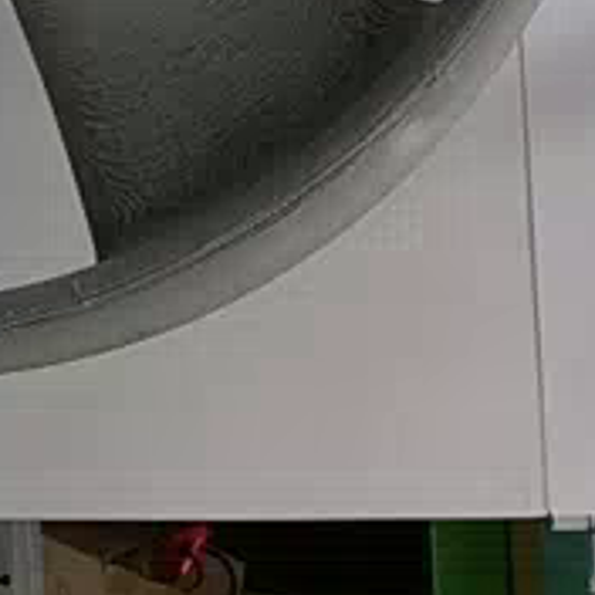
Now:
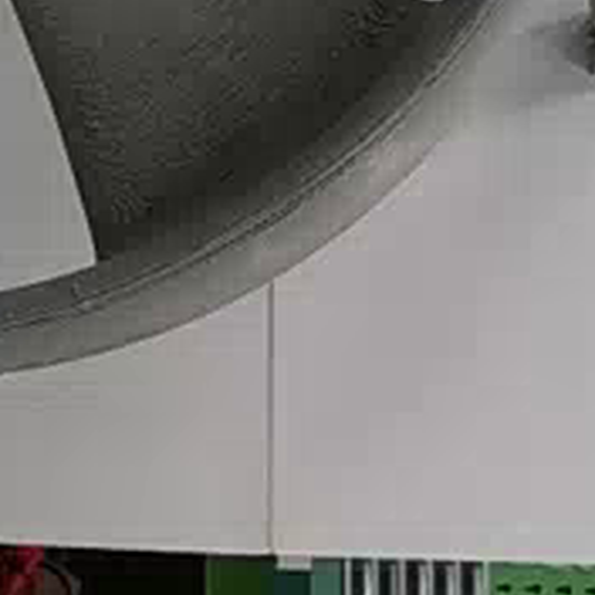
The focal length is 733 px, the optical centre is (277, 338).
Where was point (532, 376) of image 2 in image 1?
out of view
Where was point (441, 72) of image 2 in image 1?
moved
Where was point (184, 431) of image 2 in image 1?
[450, 399]
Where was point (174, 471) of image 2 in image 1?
[442, 439]
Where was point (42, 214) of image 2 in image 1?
hidden
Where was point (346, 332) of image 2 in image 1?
out of view
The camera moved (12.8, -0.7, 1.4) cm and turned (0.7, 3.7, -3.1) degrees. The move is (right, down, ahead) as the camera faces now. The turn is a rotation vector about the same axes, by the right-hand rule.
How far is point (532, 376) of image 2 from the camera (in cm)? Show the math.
Match in image 1: out of view, so can't triangulate
Depth ≈ 41.1 cm
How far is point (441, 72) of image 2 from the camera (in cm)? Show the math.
Match in image 1: it moved, so can't triangulate
Depth ≈ 12.3 cm
